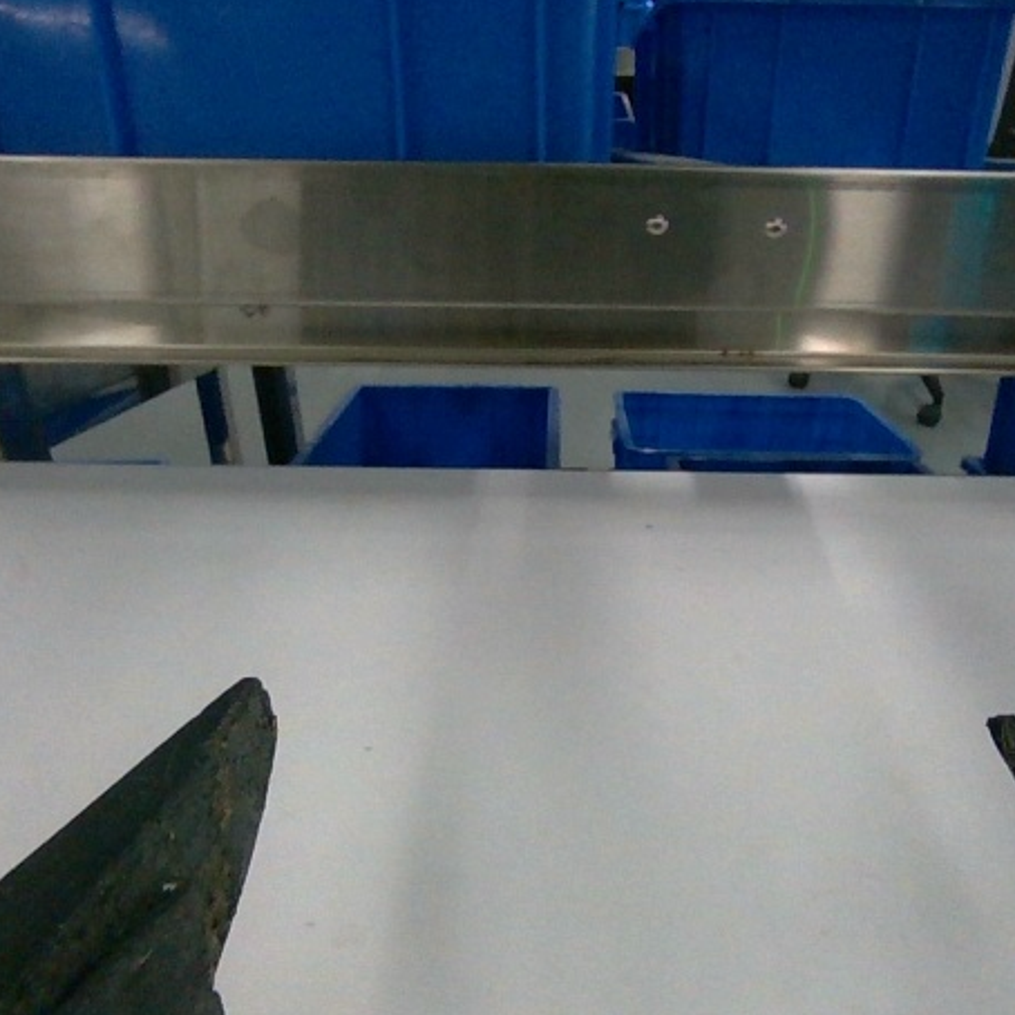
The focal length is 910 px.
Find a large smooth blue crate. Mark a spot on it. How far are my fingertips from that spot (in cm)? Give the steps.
Where the fingertips would meet: at (652, 711), depth ≈ 10.0 cm
Large smooth blue crate: at (767, 74), depth ≈ 88.0 cm
Ahead = object depth − fingertip depth = 88.0 − 10.0 = 78.0 cm
Right of the fingertips ≈ 18.0 cm
Down from the fingertips ≈ -44.7 cm
Total distance = √(ahead² + right² + down²) = √(78.0² + 18.0² + (-44.7)²) = 91.7 cm
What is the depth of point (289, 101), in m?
0.421
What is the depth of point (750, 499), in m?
0.529
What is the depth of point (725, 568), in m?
0.467
